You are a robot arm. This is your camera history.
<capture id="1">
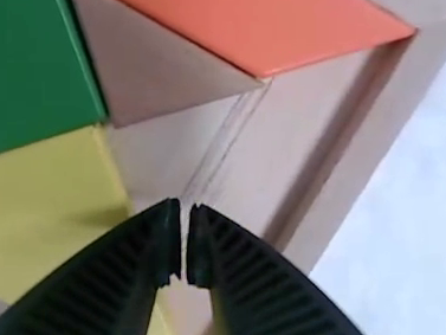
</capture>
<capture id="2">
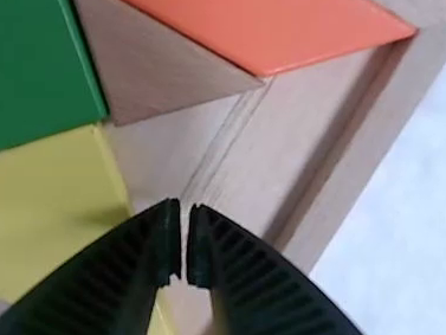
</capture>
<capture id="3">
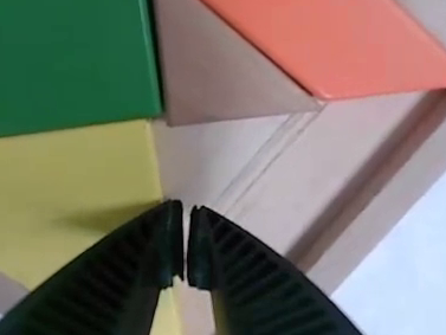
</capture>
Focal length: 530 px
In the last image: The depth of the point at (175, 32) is 112 mm.
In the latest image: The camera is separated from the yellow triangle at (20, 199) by 122 mm.
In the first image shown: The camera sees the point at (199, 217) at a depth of 123 mm.
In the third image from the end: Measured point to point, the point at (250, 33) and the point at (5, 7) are 52 mm apart.
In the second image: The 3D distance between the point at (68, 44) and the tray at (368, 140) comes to 72 mm.
